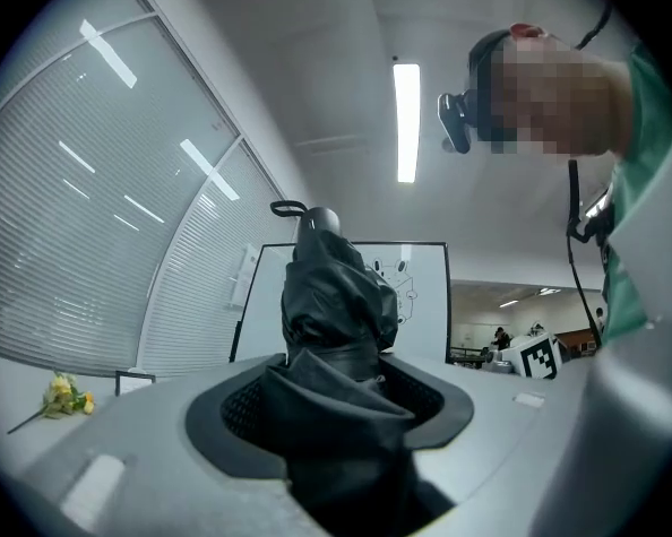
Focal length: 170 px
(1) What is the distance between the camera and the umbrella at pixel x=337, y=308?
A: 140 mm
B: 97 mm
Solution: B: 97 mm
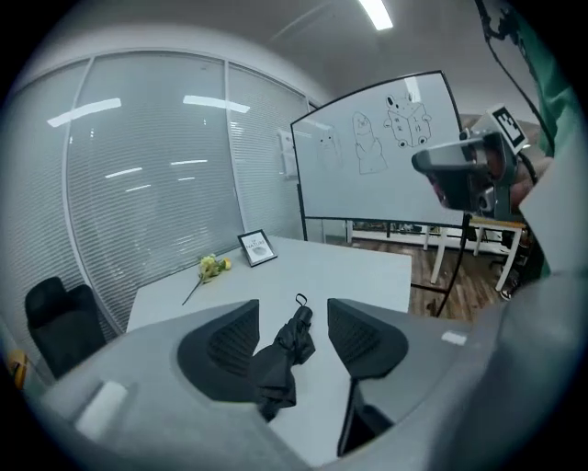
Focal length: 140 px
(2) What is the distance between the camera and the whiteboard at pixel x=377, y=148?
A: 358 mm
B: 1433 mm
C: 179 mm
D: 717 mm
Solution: D: 717 mm
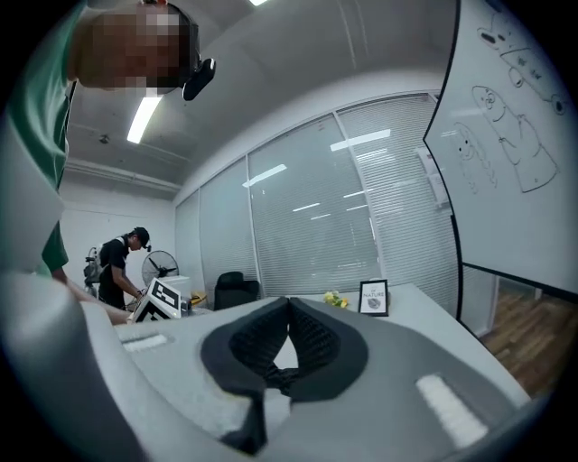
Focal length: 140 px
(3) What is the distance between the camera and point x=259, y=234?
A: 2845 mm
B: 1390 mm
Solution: B: 1390 mm
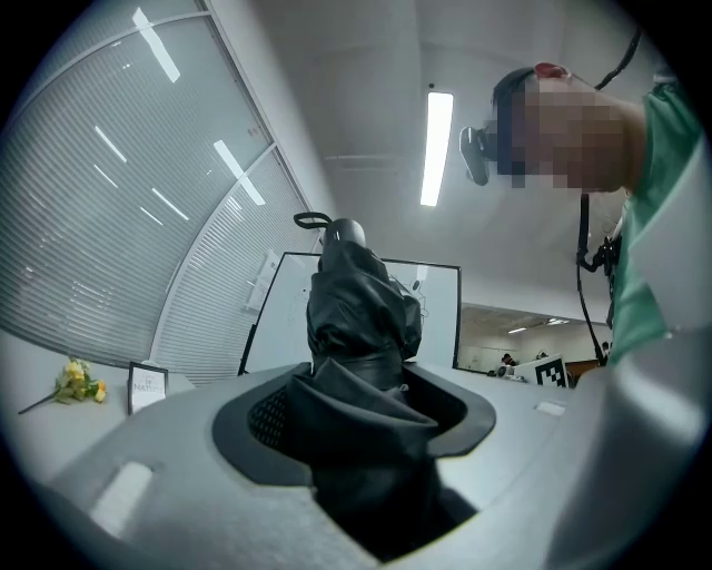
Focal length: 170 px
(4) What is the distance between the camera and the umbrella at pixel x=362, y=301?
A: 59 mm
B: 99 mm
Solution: B: 99 mm
